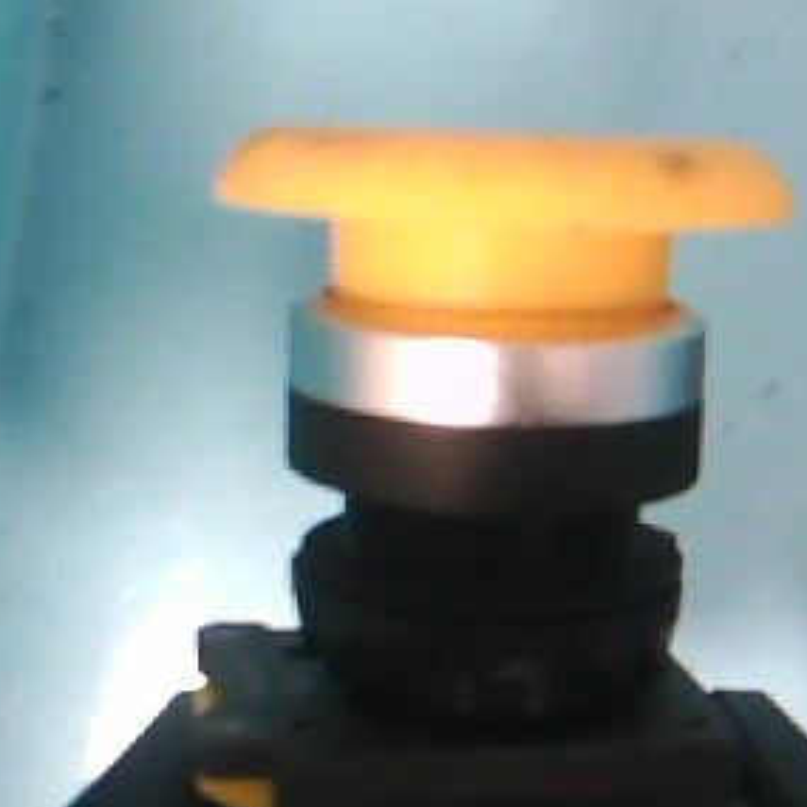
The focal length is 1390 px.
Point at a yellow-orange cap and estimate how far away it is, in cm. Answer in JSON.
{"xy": [485, 227], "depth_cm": 8.7}
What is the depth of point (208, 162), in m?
0.16
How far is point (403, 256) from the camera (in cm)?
8.9
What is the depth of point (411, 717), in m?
0.09
